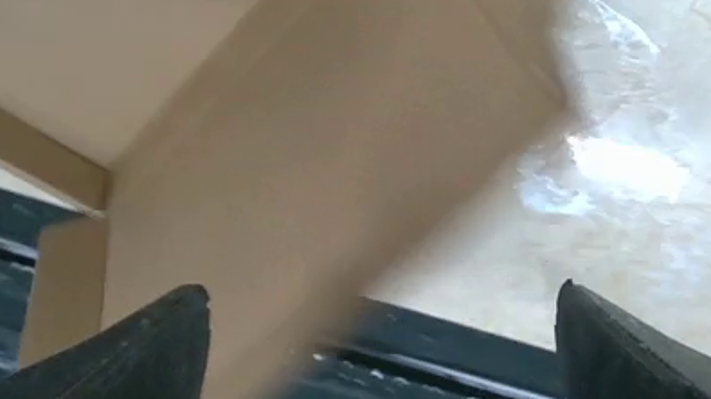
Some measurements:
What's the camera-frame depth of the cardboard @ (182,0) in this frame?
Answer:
Along the camera's viewing axis, the cardboard @ (182,0) is 31.1 cm out.
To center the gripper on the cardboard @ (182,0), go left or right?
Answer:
To center on the cardboard @ (182,0), the arm must translate left.
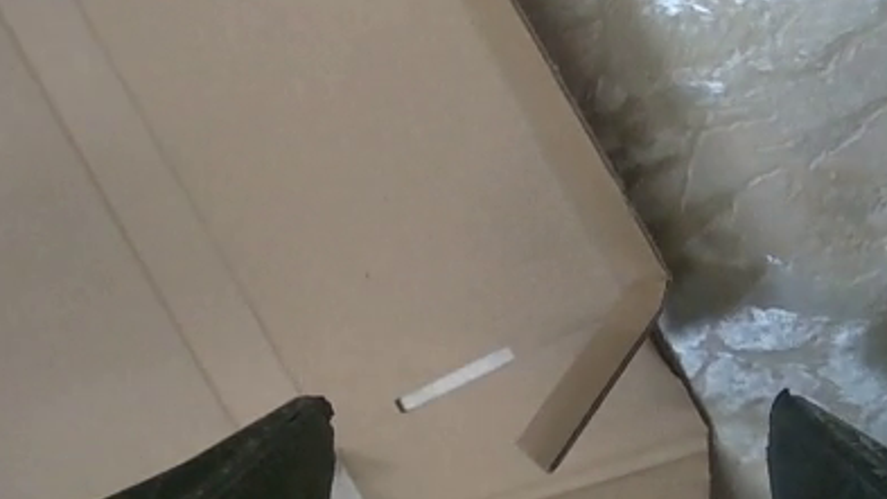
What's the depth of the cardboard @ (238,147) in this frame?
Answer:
Along the camera's viewing axis, the cardboard @ (238,147) is 24.6 cm out.
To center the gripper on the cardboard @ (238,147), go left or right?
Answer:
To center on the cardboard @ (238,147), the arm must translate left.
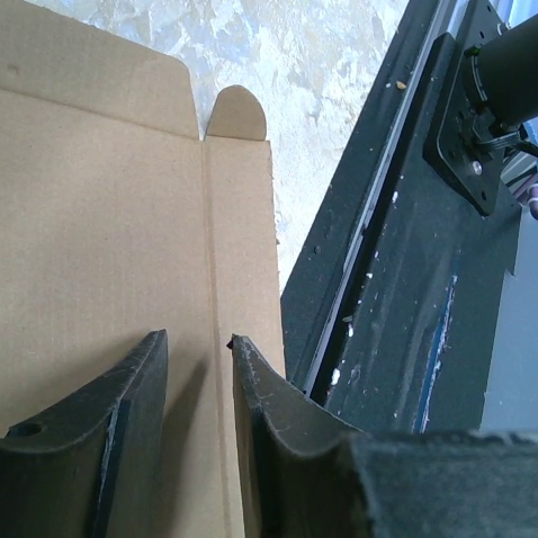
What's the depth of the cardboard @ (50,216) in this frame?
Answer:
Along the camera's viewing axis, the cardboard @ (50,216) is 14.0 cm out.
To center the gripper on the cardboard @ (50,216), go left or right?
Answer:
To center on the cardboard @ (50,216), the arm must translate left.
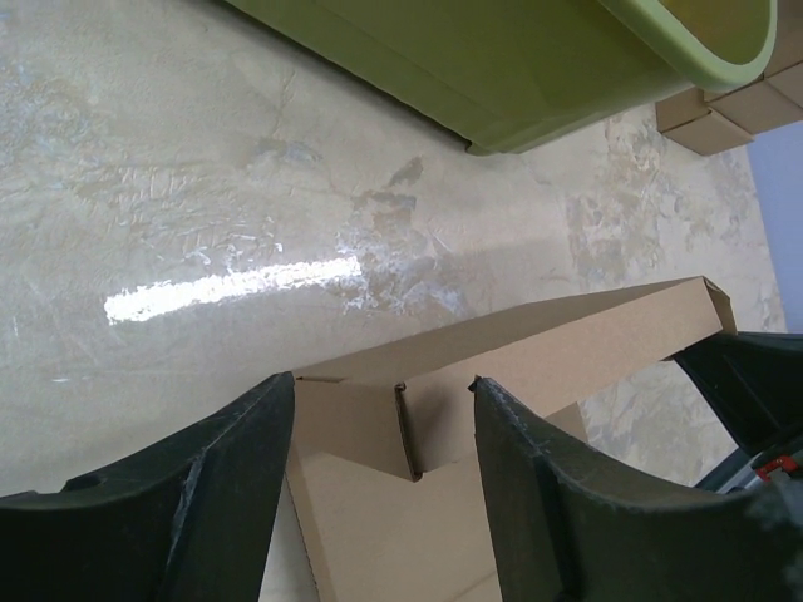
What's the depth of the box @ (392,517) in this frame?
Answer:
Along the camera's viewing axis, the box @ (392,517) is 29.1 cm out.
